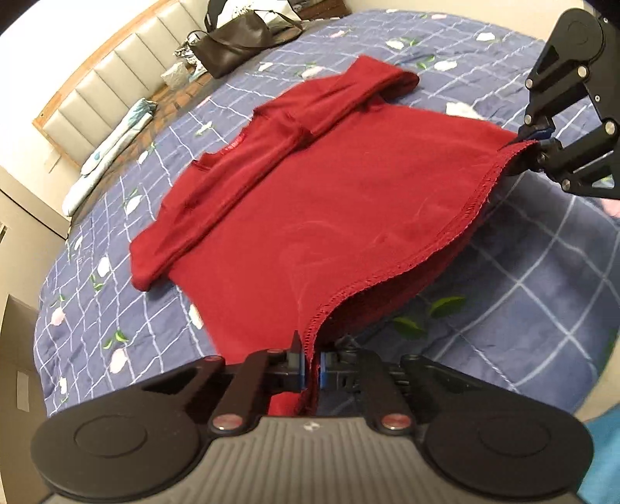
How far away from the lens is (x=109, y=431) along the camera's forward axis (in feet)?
0.153

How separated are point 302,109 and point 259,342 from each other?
0.353 metres

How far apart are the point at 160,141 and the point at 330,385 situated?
0.838 m

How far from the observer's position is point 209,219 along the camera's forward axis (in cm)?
36.8

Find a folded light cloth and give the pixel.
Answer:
(112, 151)

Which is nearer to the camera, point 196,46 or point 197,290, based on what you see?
point 197,290

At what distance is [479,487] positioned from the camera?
0.035 metres

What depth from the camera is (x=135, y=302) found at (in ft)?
1.328

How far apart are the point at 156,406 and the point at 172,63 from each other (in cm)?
193.7

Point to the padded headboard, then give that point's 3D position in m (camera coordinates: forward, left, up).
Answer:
(101, 89), at (1.107, 1.261, 1.073)

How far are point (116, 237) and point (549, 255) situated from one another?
28.93 inches

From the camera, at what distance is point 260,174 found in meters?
0.374

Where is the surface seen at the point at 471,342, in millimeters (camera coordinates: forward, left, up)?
(198, -125, -57)

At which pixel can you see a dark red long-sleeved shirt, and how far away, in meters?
(310, 202), 0.318 meters

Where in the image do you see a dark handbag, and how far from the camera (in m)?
(233,50), 0.856 m

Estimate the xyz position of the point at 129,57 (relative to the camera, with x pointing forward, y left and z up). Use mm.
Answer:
(1087, 1083, 1252)

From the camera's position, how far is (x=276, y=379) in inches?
3.87

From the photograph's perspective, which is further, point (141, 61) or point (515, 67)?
point (141, 61)

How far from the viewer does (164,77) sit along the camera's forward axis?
1.212 meters

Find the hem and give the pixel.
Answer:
(417, 261)

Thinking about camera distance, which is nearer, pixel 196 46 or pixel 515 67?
pixel 515 67

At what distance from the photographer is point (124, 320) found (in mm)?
397
